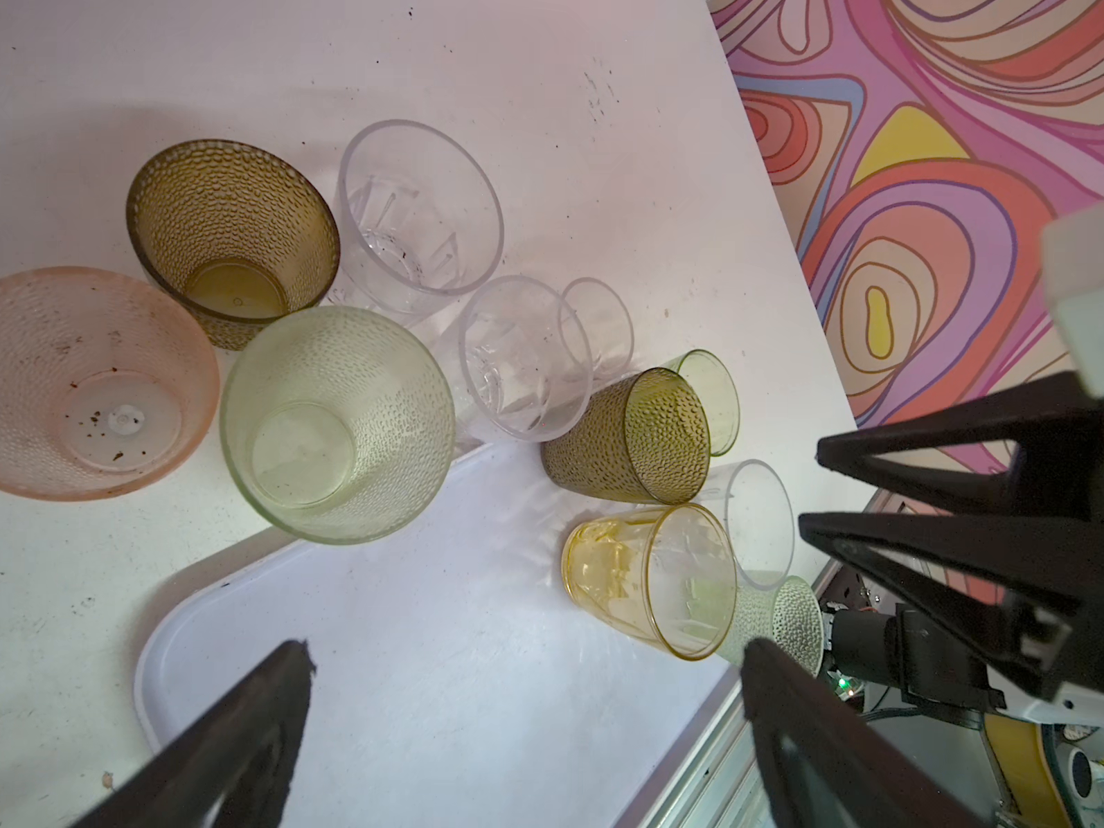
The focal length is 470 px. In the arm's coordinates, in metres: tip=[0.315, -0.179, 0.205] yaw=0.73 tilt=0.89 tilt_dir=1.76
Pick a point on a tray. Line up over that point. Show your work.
Tray: at (492, 711)
Going straight down, the gripper lands at: (326, 591)
Gap right in the image ≈ 0.105 m
Gap up in the image ≈ -0.072 m
Image right, in the arm's axes = (cos(yaw), sin(yaw)) = (cos(0.73), sin(0.73)) = (0.745, 0.667)
Image up, in the arm's axes = (-sin(yaw), cos(yaw)) = (-0.667, 0.745)
Move = gap right × image right + gap up × image up = 0.105 × (0.745, 0.667) + (-0.072) × (-0.667, 0.745) = (0.126, 0.016) m
New position = tip + move = (0.315, -0.179) + (0.126, 0.016) = (0.441, -0.163) m
Length of the move = √(0.126² + 0.016²) = 0.127 m
Already lined up (within 0.02 m)? 0.127 ≥ 0.02, so no
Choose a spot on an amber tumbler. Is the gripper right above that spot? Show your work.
Amber tumbler: at (635, 454)
Going straight down, the gripper lands at: (326, 591)
Gap right in the image ≈ 0.139 m
Gap up in the image ≈ 0.068 m
Image right, in the arm's axes = (cos(yaw), sin(yaw)) = (cos(0.73), sin(0.73)) = (0.745, 0.667)
Image up, in the arm's axes = (-sin(yaw), cos(yaw)) = (-0.667, 0.745)
Move = gap right × image right + gap up × image up = 0.139 × (0.745, 0.667) + 0.068 × (-0.667, 0.745) = (0.058, 0.143) m
New position = tip + move = (0.315, -0.179) + (0.058, 0.143) = (0.373, -0.036) m
Length of the move = √(0.058² + 0.143²) = 0.154 m
Lined up (within 0.02 m)? 0.154 ≥ 0.02, so no
